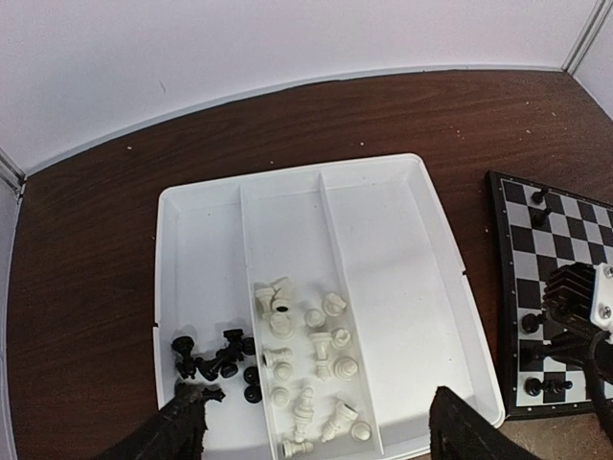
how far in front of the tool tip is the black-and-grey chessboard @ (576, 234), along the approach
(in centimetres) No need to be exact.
22

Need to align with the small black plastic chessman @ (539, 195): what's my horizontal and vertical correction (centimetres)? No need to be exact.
27 right, 0 up

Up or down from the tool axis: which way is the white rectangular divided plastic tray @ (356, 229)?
down

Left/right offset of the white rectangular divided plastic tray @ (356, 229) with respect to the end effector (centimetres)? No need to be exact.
4 right

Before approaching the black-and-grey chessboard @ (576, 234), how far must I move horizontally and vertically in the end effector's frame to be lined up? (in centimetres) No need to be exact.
32 right, 4 down

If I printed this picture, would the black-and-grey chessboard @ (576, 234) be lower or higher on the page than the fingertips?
higher

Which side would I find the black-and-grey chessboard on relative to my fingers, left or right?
right

